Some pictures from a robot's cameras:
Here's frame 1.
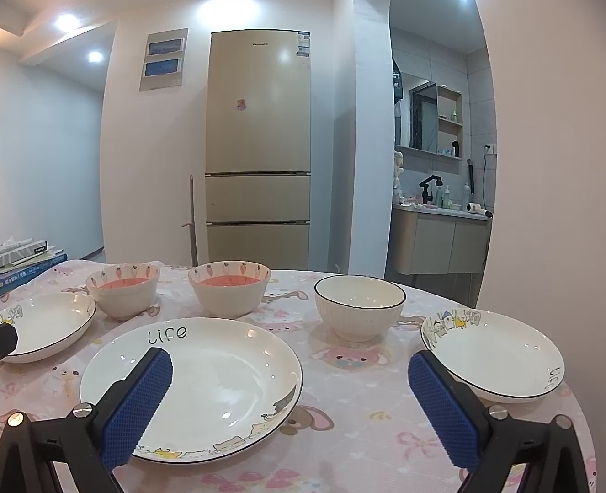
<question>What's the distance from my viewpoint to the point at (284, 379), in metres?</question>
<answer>0.23 metres.</answer>
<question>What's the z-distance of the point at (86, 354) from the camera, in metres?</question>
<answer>0.22 metres.</answer>
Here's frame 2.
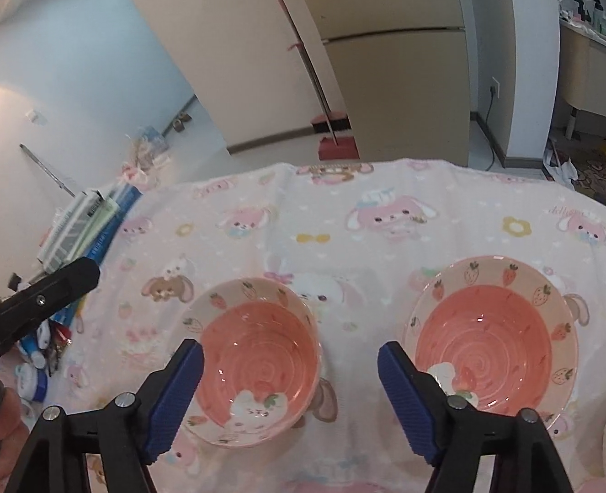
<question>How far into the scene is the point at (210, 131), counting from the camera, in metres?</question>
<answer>2.35 metres.</answer>
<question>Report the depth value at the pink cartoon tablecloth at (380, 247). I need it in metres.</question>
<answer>0.25 metres.</answer>
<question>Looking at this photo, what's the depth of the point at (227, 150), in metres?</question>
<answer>1.89 metres.</answer>
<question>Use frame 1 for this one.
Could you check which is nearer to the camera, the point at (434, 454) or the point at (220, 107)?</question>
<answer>The point at (434, 454).</answer>
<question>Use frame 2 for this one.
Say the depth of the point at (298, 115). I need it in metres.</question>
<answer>1.55 metres.</answer>
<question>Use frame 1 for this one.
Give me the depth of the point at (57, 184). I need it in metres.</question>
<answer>2.22 metres.</answer>
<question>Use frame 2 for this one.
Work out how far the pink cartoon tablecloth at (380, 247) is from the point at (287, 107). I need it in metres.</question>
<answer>1.52 metres.</answer>
